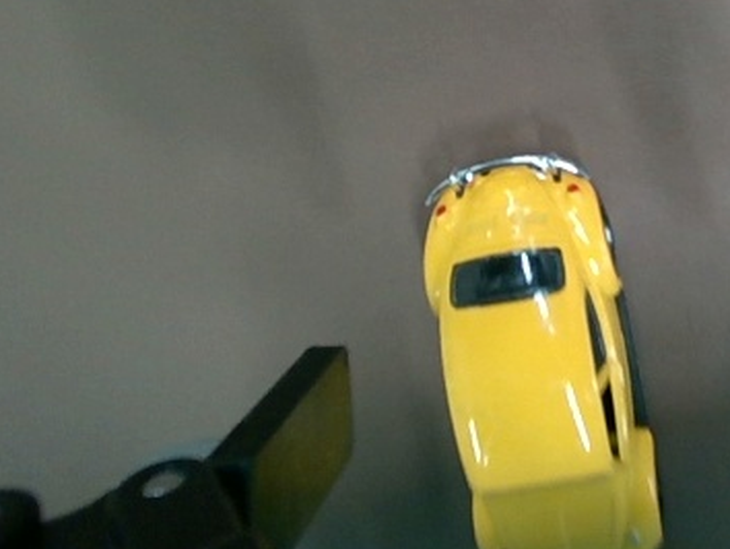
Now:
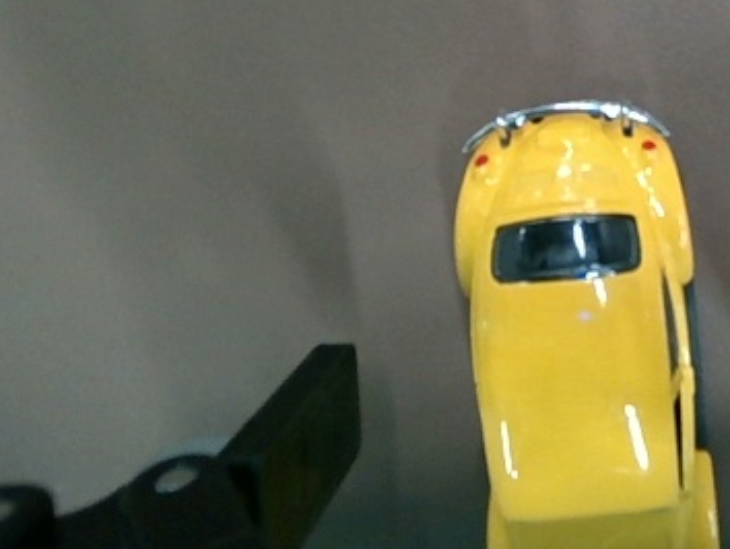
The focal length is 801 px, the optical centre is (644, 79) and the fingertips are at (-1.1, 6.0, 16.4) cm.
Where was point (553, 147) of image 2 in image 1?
[497, 196]
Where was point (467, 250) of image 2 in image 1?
[433, 282]
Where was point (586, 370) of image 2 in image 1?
[531, 373]
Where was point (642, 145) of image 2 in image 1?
[567, 188]
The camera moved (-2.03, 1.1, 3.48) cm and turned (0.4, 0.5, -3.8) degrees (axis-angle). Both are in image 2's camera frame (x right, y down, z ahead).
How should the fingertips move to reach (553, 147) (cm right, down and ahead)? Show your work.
Match in image 1: (497, 196)
Lens distortion: small
With the camera's turn undone = (497, 196) rotated by (-0.4, -0.5, 3.8) degrees = (482, 192)
Parallax in x = 482 - 553 = -71 px
Pixels from centre = 482 - 644 = -162 px
Depth = (focal length × move right - pixels from centre × move ahead) / parallax = (801 × (-2.03) - (-162) × 3.48) / (-71) = (-1626.03 - (-563.76)) / (-71) = -1062.27 / (-71) = 15.0 cm
Right of the camera = (x - centre x) × depth / focal length = (553 - 644) × 15.0 / 801 = -1.7 cm
Down from the camera = (y - centre y) × depth / focal length = (147 - 79) × 15.0 / 801 = 1.3 cm
Offset = (right, down, depth) - fingertips = (-1.7, 1.3, 15.0) - (-1.1, 6.0, 16.4) = (-0.6, -4.7, -1.4) cm
Between the fingers? no
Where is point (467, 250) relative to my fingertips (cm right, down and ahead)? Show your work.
Match in image 1: (433, 282)
Lens distortion: small
With the camera's turn undone = (433, 282) rotated by (-0.4, -0.5, 3.8) degrees = (412, 274)
Parallax in x = 412 - 467 = -55 px
Pixels from centre = 412 - 644 = -232 px
Depth = (focal length × move right - pixels from centre × move ahead) / parallax = (801 × (-2.03) - (-232) × 3.48) / (-55) = (-1626.03 - (-807.36)) / (-55) = -818.67 / (-55) = 14.9 cm
Right of the camera = (x - centre x) × depth / focal length = (467 - 644) × 14.9 / 801 = -3.3 cm
Down from the camera = (y - centre y) × depth / focal length = (250 - 79) × 14.9 / 801 = 3.2 cm
Offset = (right, down, depth) - fingertips = (-3.3, 3.2, 14.9) - (-1.1, 6.0, 16.4) = (-2.2, -2.8, -1.5) cm
Between the fingers? no
